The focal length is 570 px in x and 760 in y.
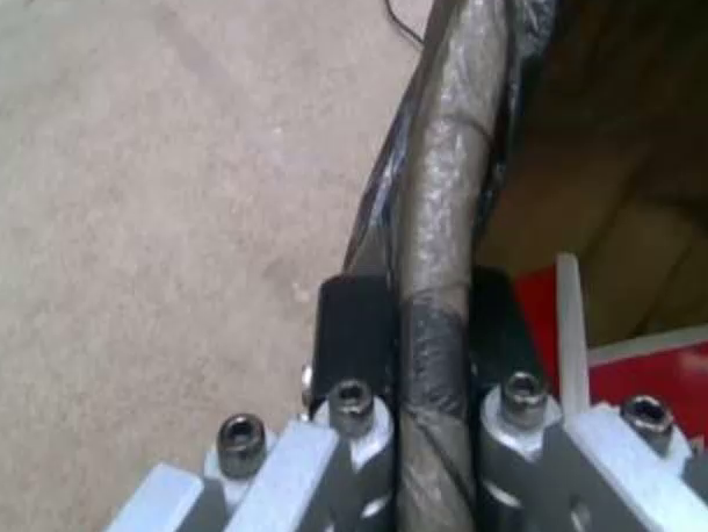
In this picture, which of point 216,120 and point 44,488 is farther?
point 216,120

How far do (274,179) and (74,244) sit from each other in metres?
0.289

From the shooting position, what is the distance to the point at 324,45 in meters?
1.010

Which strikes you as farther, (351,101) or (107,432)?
(351,101)

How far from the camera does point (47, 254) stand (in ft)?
2.619

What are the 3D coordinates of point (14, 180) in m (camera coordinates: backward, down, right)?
(-0.893, -0.101, -0.537)

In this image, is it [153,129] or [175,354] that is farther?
[153,129]

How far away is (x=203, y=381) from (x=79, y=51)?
690mm

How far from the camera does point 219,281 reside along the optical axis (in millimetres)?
738

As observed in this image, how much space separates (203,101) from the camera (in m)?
0.955

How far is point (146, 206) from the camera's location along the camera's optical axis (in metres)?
0.831

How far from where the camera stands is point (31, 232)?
0.825 m

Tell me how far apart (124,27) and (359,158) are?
0.595m

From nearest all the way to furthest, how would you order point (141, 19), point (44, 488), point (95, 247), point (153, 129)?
point (44, 488) → point (95, 247) → point (153, 129) → point (141, 19)

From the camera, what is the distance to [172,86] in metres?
0.991

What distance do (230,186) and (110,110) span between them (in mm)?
294

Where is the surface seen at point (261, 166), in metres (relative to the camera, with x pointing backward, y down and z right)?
(-0.850, -0.112, -0.138)

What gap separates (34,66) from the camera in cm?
107.4

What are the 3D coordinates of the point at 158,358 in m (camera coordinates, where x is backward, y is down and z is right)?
(-0.683, 0.082, -0.234)

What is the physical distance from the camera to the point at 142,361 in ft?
2.242

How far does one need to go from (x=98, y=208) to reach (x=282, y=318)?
344 mm

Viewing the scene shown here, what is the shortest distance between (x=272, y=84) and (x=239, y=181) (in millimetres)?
189

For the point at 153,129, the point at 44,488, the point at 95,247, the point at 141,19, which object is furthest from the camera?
the point at 141,19
